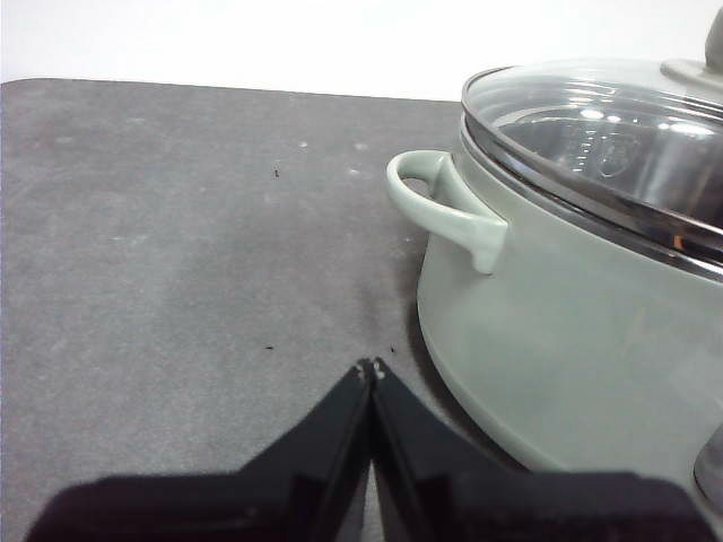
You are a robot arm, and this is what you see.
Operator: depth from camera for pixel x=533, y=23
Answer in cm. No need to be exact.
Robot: Maybe 72cm.
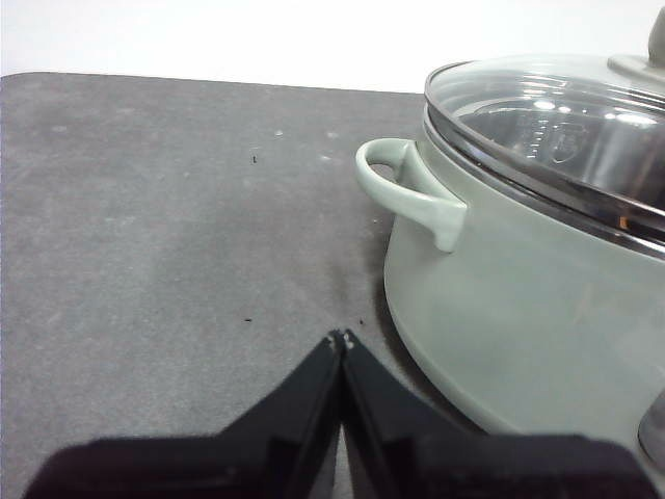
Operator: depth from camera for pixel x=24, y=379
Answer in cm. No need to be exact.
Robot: Maybe 25cm.
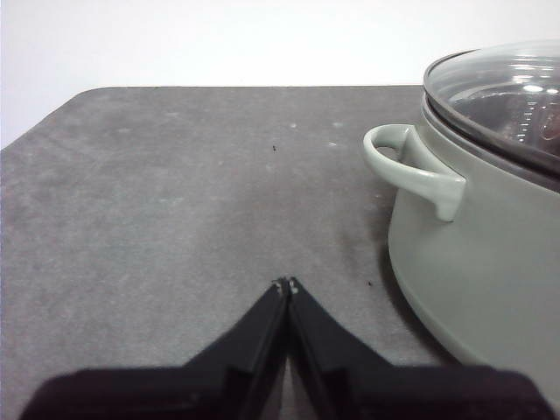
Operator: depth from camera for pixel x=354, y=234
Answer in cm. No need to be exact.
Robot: Maybe 35cm.
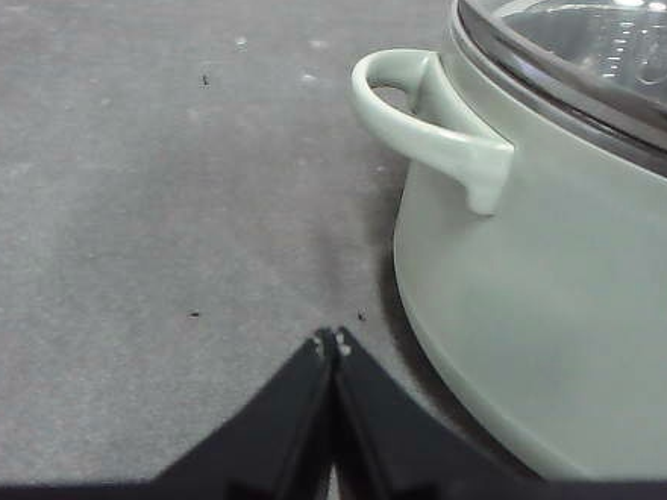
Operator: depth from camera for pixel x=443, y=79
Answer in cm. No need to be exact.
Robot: Maybe 23cm.
